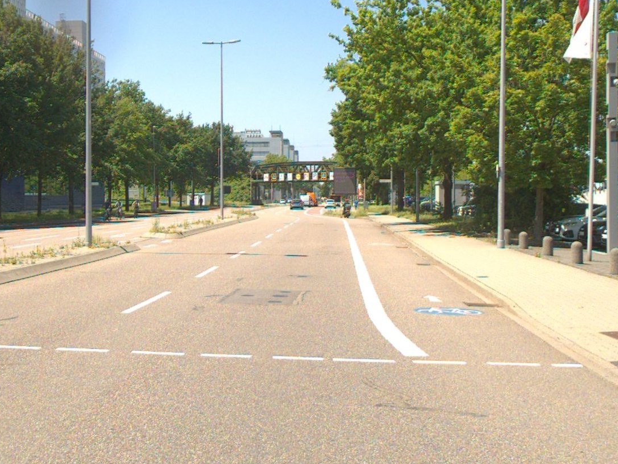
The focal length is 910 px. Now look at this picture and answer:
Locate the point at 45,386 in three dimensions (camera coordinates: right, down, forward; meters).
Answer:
(-2.13, 1.19, 7.30)

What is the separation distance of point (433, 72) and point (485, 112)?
33.1 ft

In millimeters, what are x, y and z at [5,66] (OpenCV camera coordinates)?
(-19932, -10310, 58293)

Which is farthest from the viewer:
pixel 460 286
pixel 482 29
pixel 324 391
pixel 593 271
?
pixel 482 29

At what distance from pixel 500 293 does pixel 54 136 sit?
198 feet

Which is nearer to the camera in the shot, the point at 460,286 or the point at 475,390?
the point at 475,390

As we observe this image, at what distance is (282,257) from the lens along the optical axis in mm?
25324

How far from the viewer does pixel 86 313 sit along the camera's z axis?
466 inches

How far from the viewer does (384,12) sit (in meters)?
39.2

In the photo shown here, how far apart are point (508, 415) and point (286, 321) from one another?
17.1 ft

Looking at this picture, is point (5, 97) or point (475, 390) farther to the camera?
point (5, 97)

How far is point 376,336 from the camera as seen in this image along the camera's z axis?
35.2ft

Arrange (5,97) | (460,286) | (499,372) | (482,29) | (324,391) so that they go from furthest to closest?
1. (5,97)
2. (482,29)
3. (460,286)
4. (499,372)
5. (324,391)

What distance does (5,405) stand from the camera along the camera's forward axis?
261 inches

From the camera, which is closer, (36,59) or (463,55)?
(463,55)

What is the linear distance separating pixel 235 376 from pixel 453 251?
1976cm

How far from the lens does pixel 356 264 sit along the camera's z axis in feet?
75.9

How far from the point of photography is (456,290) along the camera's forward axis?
1672cm

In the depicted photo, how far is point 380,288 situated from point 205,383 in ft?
31.3

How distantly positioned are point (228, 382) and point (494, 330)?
15.0 feet

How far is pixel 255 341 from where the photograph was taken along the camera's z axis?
32.6 ft

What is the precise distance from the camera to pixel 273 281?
58.7 feet

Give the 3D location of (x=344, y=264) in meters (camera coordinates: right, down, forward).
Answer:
(0.88, 0.76, 23.08)
